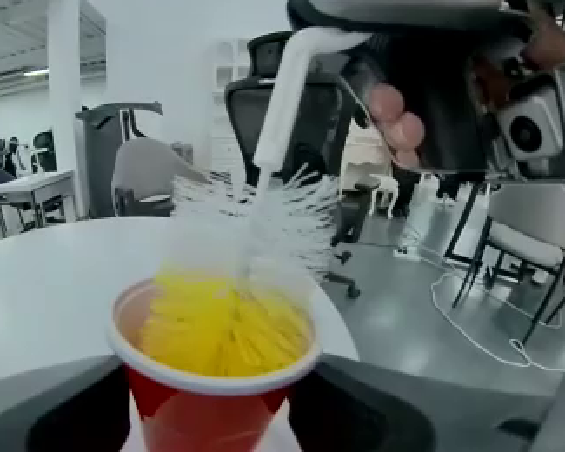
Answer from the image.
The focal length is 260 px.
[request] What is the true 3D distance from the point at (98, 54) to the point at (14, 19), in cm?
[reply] 226 centimeters
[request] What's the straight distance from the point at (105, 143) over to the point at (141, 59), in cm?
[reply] 164 centimeters
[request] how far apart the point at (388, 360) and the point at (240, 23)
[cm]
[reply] 352 centimeters
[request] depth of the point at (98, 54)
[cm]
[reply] 360 centimeters
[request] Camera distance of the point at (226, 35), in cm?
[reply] 269 centimeters
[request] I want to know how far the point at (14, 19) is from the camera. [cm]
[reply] 152 centimeters
